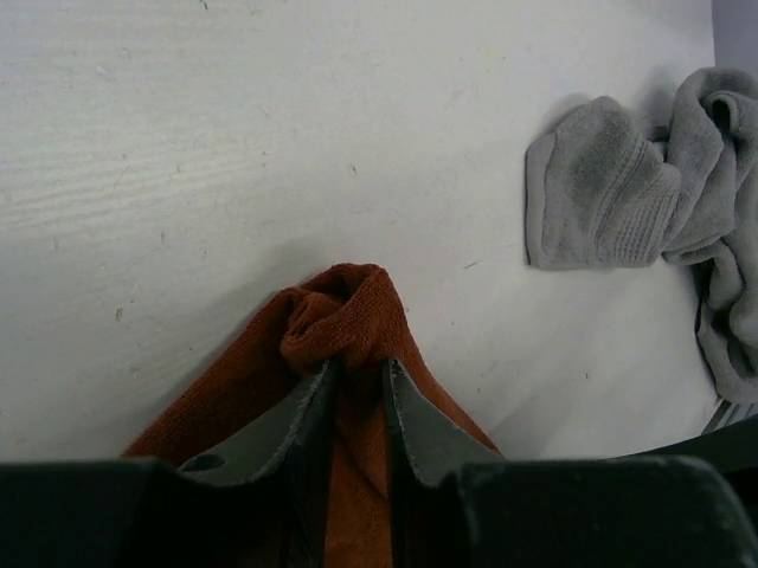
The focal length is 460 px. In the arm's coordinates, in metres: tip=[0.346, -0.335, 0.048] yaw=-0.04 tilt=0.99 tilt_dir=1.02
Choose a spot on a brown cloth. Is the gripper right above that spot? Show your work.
Brown cloth: at (346, 314)
Going straight down, the gripper lands at: (304, 348)
Offset right in the image ≈ -0.007 m (measured in the arm's xy plane; from this camera angle, the point appears right of the landing spot)
Offset up in the image ≈ 0.016 m
Image right, in the arm's axes = (cos(yaw), sin(yaw)) = (cos(-0.04), sin(-0.04)) = (0.999, -0.040)
Image up, in the arm's axes = (-sin(yaw), cos(yaw)) = (0.040, 0.999)
Move = offset right * image right + offset up * image up = -0.007 * (0.999, -0.040) + 0.016 * (0.040, 0.999) = (-0.006, 0.016) m
New position = tip + move = (0.346, -0.335) + (-0.006, 0.016) = (0.340, -0.319) m
Length of the move = sqrt((-0.006)^2 + 0.016^2) = 0.017 m
Lined up (within 0.02 m)? 0.017 < 0.02, so yes
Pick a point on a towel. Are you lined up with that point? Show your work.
Towel: at (617, 198)
Going straight down, the gripper lands at: (304, 348)
Offset right in the image ≈ 0.203 m
Offset up in the image ≈ 0.077 m
Image right, in the arm's axes = (cos(yaw), sin(yaw)) = (cos(-0.04), sin(-0.04)) = (0.999, -0.040)
Image up, in the arm's axes = (-sin(yaw), cos(yaw)) = (0.040, 0.999)
Move = offset right * image right + offset up * image up = 0.203 * (0.999, -0.040) + 0.077 * (0.040, 0.999) = (0.206, 0.069) m
New position = tip + move = (0.346, -0.335) + (0.206, 0.069) = (0.552, -0.266) m
Length of the move = sqrt(0.206^2 + 0.069^2) = 0.217 m
Lined up (within 0.02 m)? 0.217 >= 0.02, so no
